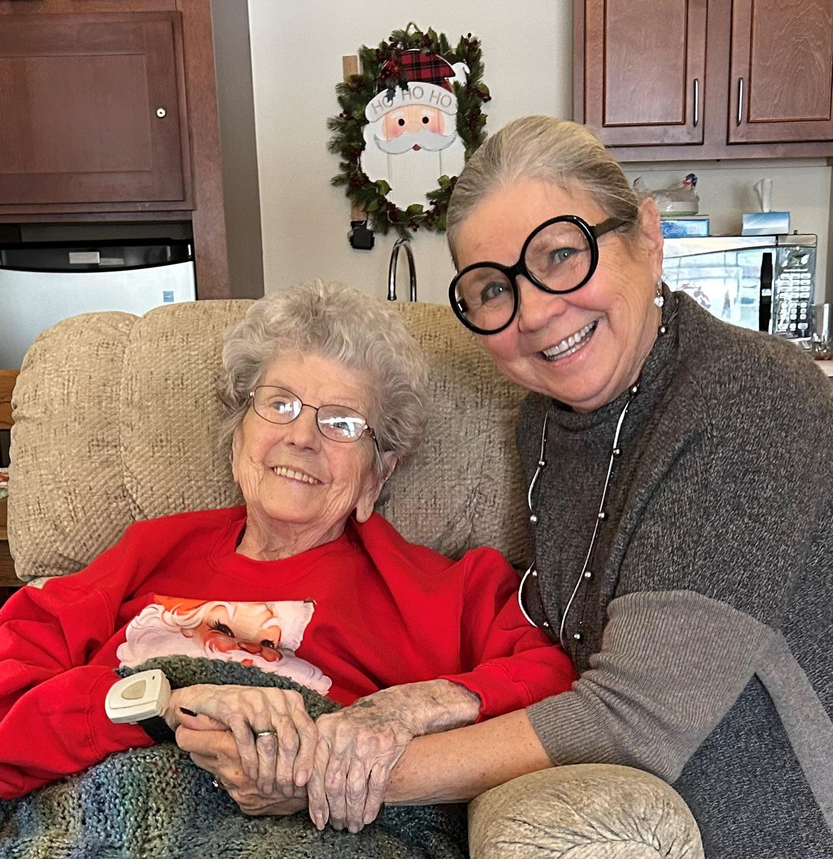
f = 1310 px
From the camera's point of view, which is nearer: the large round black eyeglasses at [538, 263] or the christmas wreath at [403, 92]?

large round black eyeglasses

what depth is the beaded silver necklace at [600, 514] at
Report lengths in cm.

128.4

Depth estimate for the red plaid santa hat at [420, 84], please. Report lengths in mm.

2536

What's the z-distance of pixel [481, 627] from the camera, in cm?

137.2

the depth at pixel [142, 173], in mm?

2321

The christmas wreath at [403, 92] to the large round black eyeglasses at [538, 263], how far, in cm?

139.1

